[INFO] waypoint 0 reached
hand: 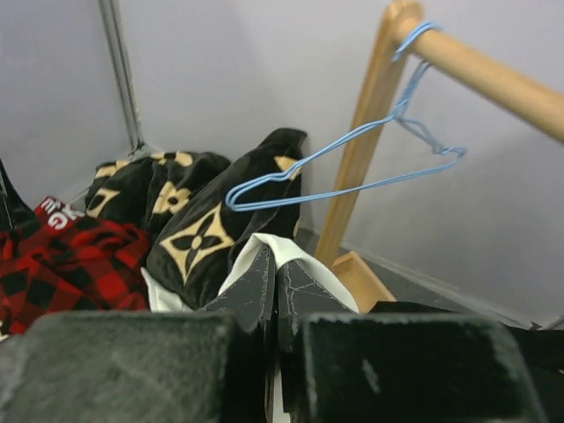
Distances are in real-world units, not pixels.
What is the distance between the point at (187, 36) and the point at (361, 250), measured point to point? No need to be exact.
64 cm.
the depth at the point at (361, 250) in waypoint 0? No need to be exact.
86 cm.
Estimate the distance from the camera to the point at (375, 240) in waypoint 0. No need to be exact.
83 cm.
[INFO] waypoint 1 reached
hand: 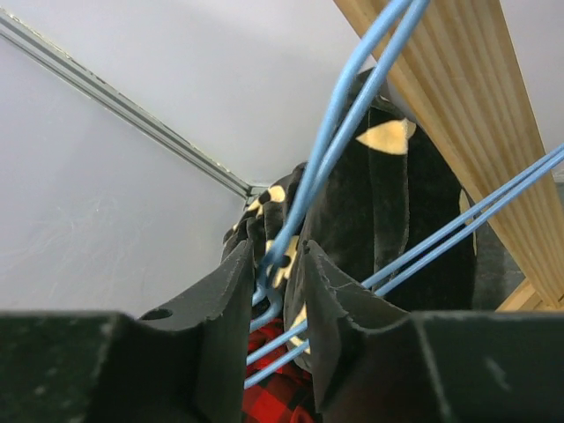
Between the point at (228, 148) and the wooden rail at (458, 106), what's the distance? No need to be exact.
65 cm.
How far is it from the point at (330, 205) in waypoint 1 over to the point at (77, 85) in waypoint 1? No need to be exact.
55 cm.
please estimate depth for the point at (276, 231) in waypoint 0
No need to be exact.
70 cm.
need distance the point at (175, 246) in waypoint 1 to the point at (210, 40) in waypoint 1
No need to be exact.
50 cm.
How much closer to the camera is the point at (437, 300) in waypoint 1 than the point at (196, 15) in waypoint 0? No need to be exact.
31 cm.
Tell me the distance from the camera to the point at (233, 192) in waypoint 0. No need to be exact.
38 cm.
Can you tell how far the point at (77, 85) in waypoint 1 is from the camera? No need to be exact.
65 cm.
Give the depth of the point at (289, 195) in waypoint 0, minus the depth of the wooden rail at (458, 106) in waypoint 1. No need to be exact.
58 cm.
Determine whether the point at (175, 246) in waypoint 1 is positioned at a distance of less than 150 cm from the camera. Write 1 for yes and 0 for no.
1
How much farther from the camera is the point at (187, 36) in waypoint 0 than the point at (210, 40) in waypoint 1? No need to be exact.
29 cm.
